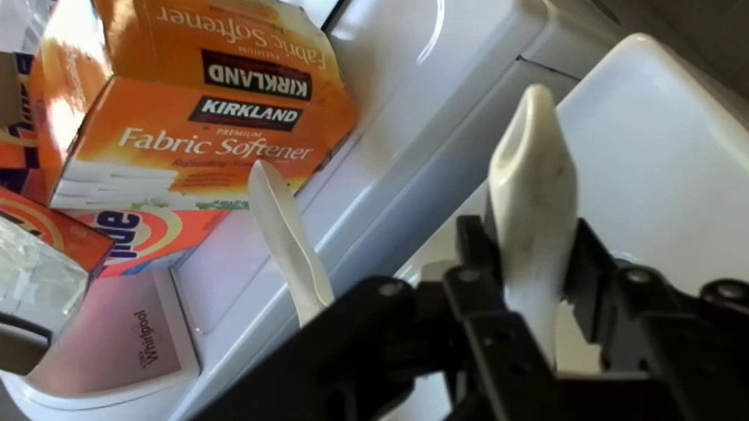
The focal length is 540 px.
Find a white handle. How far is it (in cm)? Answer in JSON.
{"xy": [533, 182], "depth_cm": 14.4}
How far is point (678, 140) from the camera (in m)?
0.272
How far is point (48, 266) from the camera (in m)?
0.401
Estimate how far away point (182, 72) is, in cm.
31.9
